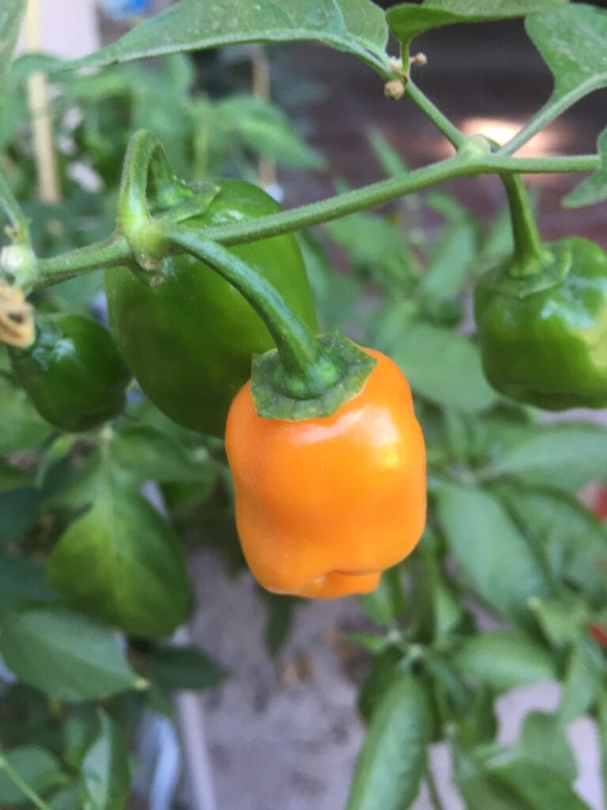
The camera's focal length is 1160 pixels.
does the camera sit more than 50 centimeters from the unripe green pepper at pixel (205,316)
No
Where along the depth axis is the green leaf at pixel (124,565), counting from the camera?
30.5 centimeters
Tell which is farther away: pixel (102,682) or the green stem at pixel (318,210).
Pixel (102,682)
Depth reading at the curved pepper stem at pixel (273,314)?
20.1 centimeters
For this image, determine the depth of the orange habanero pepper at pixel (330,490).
20.7 centimeters
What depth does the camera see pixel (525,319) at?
25.6 centimeters
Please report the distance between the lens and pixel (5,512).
31.8 centimeters
